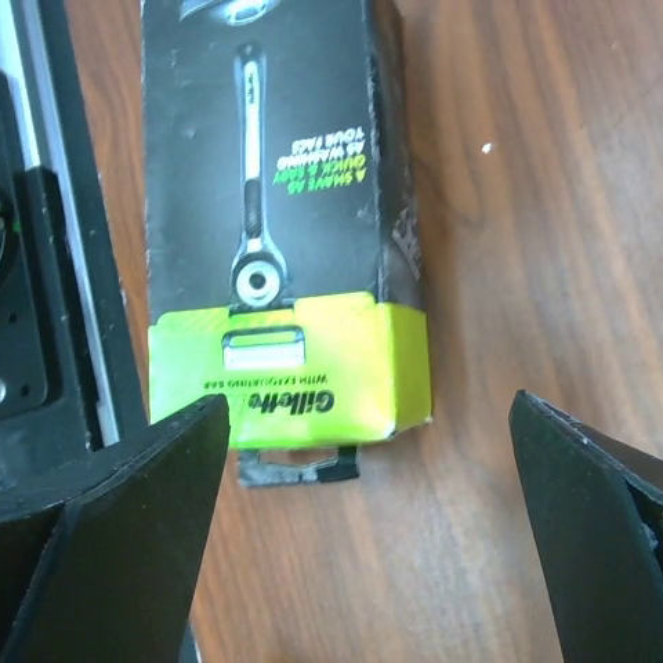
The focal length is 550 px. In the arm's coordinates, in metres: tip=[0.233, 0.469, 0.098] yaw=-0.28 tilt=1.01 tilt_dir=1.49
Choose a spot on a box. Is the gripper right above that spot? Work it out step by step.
Box: pixel (286, 304)
Going straight down, the gripper lands at: (398, 403)
Offset right in the image ≈ -0.039 m
Offset up in the image ≈ 0.035 m
Image right, in the arm's axes = (cos(yaw), sin(yaw)) = (cos(-0.28), sin(-0.28)) = (0.961, -0.276)
Image up, in the arm's axes = (-sin(yaw), cos(yaw)) = (0.276, 0.961)
Move = offset right · image right + offset up · image up = -0.039 · (0.961, -0.276) + 0.035 · (0.276, 0.961) = (-0.028, 0.044) m
New position = tip + move = (0.233, 0.469) + (-0.028, 0.044) = (0.205, 0.513) m
Length of the move = √((-0.028)² + 0.044²) = 0.052 m
Lined up (within 0.02 m)? 0.052 ≥ 0.02, so no
